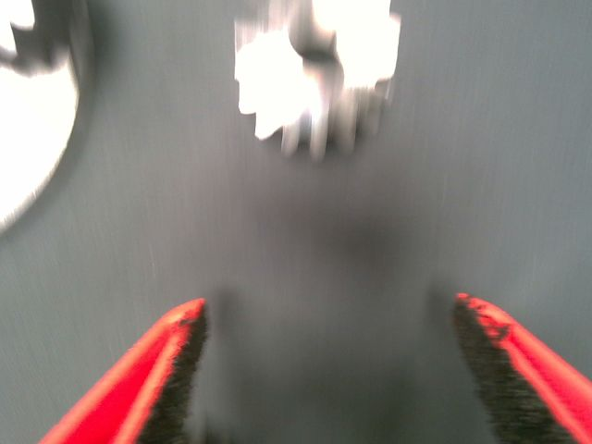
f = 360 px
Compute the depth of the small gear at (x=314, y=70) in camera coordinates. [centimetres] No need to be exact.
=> ~10 centimetres.
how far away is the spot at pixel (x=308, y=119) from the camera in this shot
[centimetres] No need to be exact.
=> ~10 centimetres.
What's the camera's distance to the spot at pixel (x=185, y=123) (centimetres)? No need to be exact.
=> ~11 centimetres.
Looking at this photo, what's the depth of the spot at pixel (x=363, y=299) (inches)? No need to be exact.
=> ~5 inches.
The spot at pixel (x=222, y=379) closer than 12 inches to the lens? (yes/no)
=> Yes.
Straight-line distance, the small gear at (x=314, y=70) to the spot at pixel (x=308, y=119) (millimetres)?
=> ~13 millimetres.
